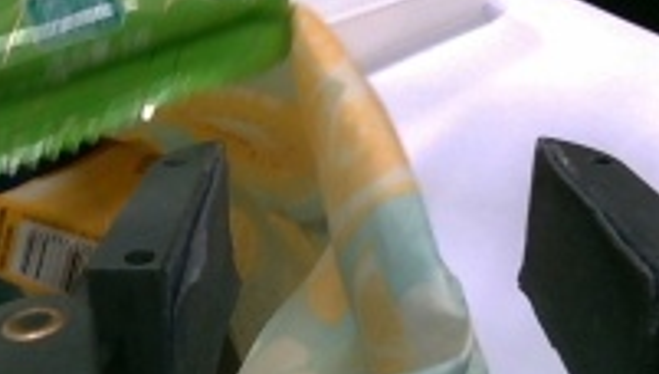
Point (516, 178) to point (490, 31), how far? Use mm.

178 millimetres

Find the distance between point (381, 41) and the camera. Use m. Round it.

0.42 metres

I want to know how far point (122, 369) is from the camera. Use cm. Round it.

7 centimetres

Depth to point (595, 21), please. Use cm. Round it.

57 centimetres

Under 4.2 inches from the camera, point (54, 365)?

yes

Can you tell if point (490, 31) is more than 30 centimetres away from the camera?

yes

